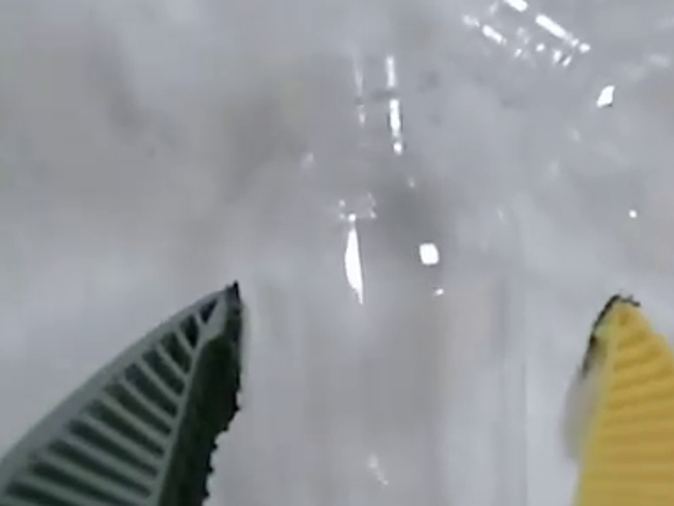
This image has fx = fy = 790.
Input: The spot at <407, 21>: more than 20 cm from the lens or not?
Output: no
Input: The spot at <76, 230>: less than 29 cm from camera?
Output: yes
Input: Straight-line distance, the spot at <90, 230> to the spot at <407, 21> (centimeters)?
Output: roughly 7.1 cm
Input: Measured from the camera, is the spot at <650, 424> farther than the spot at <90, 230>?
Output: no
